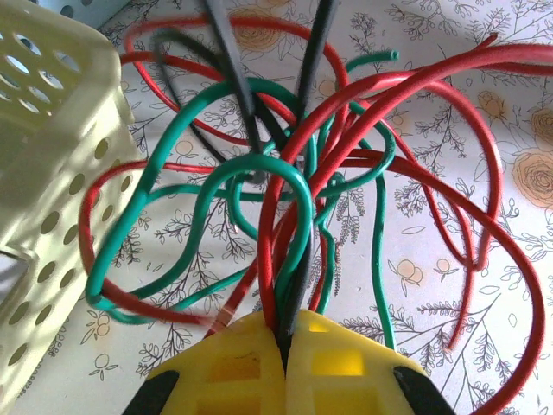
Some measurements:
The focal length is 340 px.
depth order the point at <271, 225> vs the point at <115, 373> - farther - the point at <115, 373>
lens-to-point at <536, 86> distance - 8.8 in
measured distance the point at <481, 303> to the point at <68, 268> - 7.4 in
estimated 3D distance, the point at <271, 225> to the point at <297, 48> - 7.0 in
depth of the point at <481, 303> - 6.6 in
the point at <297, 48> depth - 8.5 in
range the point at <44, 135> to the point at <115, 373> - 4.2 in
